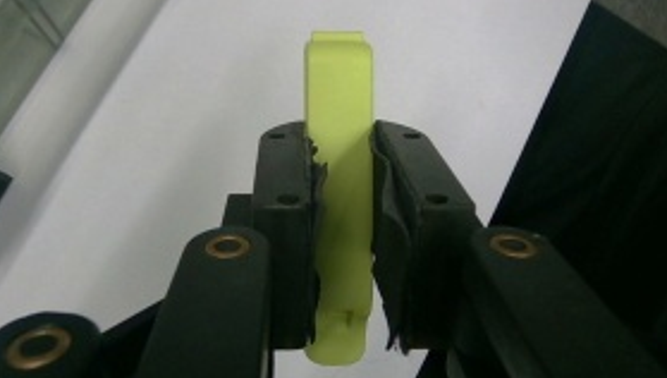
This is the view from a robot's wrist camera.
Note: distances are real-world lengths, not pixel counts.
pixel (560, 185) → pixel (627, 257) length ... 5 cm
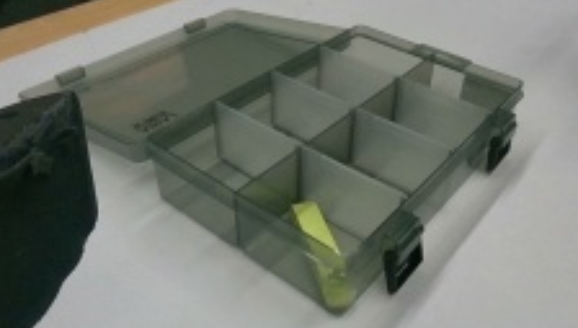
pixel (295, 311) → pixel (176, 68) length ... 24 cm
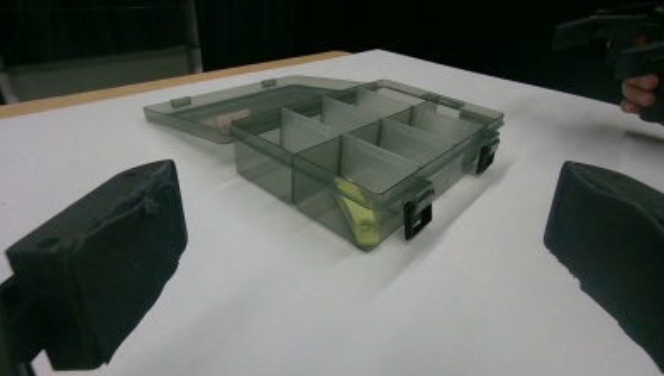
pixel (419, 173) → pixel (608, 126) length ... 37 cm
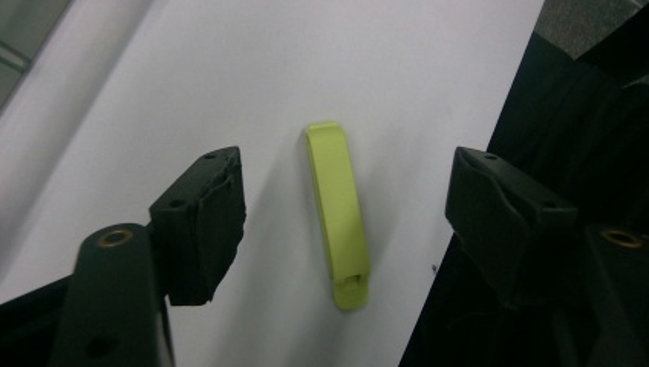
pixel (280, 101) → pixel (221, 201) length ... 6 cm
